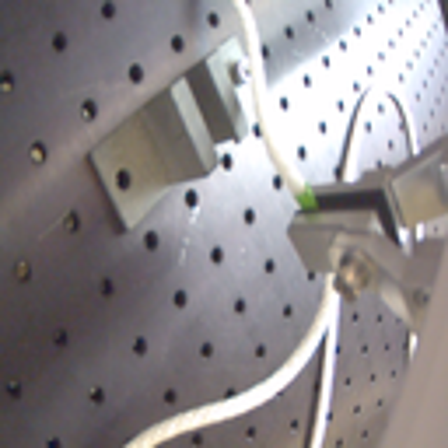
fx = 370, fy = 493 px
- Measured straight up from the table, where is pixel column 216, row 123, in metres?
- 0.015 meters
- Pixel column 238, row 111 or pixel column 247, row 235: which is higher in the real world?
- Pixel column 238, row 111
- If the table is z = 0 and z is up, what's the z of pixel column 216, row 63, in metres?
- 0.028 meters
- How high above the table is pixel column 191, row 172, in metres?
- 0.019 meters
